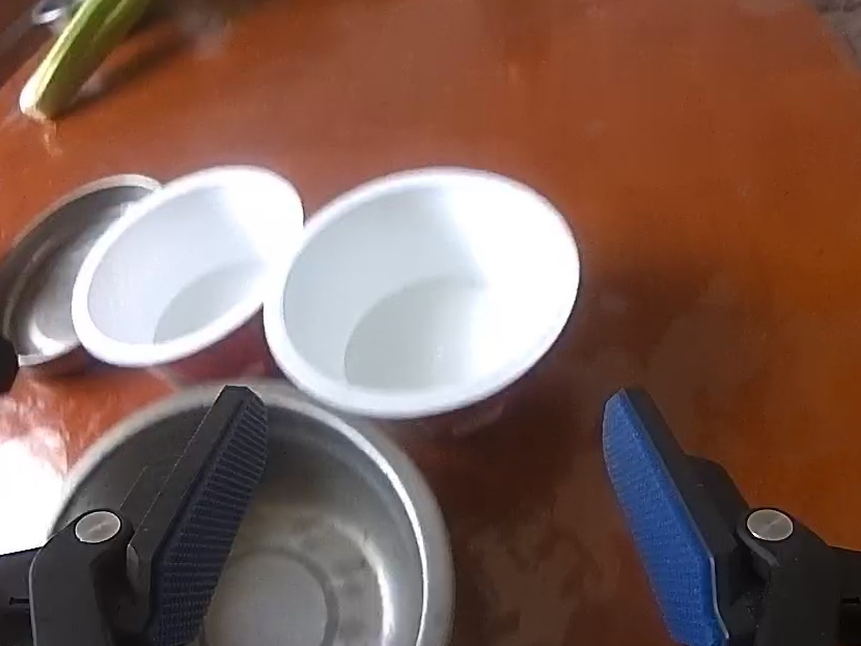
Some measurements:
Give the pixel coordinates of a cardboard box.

There isn't a cardboard box in this view.

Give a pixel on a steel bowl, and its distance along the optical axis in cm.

(298, 600), 18.7 cm

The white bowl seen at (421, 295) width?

To grasp the white bowl seen at (421, 295), the gripper must open about 10.8 cm.

